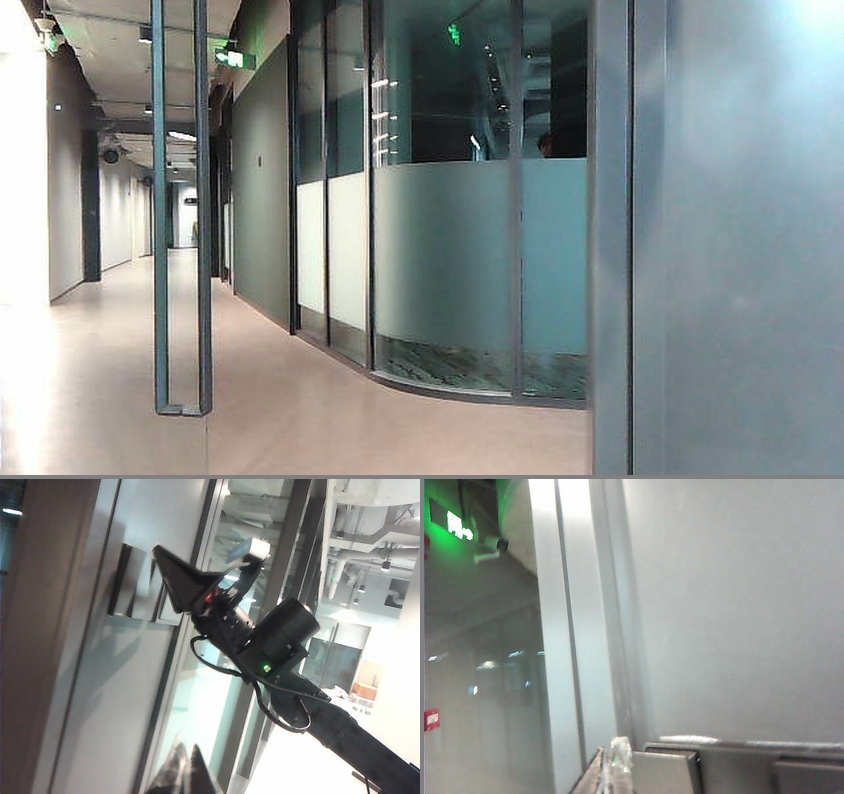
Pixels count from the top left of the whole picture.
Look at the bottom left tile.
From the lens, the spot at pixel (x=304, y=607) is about 378 mm away.
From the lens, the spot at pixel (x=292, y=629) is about 369 mm away.
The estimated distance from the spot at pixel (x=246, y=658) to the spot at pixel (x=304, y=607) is 99 mm.
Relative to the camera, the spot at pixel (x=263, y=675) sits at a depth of 375 mm.
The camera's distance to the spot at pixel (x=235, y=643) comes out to 364 mm.
